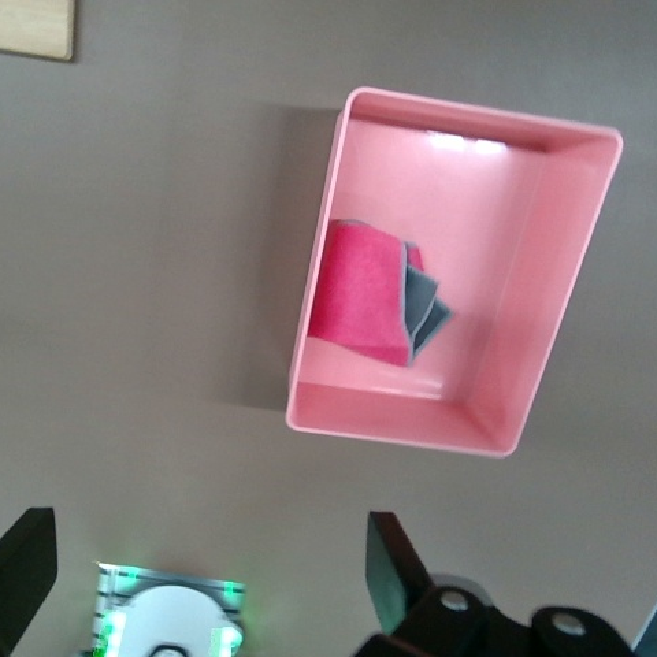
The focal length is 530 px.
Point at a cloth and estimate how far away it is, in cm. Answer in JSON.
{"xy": [359, 290], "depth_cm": 56.4}
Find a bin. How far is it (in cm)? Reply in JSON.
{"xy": [494, 151], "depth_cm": 54.7}
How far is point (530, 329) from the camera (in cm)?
54.6
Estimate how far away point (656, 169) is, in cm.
55.3
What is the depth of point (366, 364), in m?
0.623
